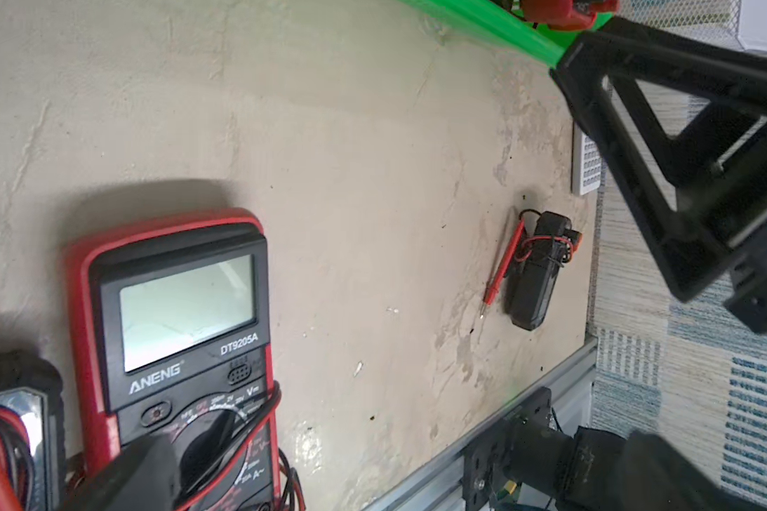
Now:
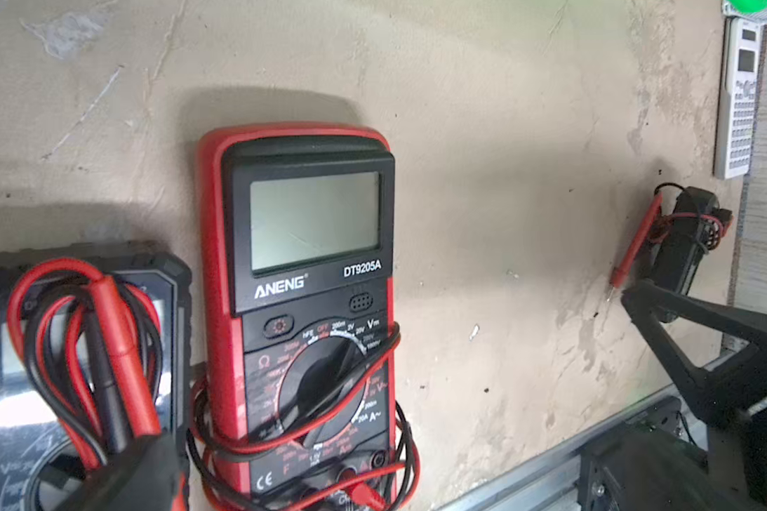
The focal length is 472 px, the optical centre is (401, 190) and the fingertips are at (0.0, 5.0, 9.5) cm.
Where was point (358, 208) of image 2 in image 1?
[232, 290]
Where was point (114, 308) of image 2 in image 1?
out of view
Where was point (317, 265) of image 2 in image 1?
[193, 351]
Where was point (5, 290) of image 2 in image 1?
out of view
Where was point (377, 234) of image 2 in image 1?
[252, 309]
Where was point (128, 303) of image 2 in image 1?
out of view
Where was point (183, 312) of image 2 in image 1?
[55, 419]
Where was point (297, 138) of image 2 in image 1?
[166, 237]
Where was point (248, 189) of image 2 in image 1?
[118, 296]
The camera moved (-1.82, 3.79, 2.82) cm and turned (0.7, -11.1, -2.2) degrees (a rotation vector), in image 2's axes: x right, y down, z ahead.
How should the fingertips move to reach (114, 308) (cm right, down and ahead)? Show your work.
Same point in image 1: out of view, so can't triangulate
Depth by eye: about 14.2 cm
Right of the camera: about -8.6 cm
Down from the camera: about 3.3 cm
From the fingertips = (right, down, depth) - fingertips = (-8.6, 3.3, 14.2) - (0.0, 5.0, 9.5) = (-8.6, -1.7, 4.7) cm
Between the fingers? no
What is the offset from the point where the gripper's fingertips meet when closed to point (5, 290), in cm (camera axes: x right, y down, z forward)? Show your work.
Same point in image 1: out of view, so can't triangulate
Depth by eye: about 13.7 cm
Right of the camera = (x - centre x) * depth / focal length = (5 - 401) * 13.7 / 472 = -11.5 cm
Down from the camera = (y - centre y) * depth / focal length = (290 - 190) * 13.7 / 472 = 2.9 cm
From the fingertips = (right, down, depth) - fingertips = (-11.5, 2.9, 13.7) - (0.0, 5.0, 9.5) = (-11.5, -2.1, 4.2) cm
Between the fingers? no
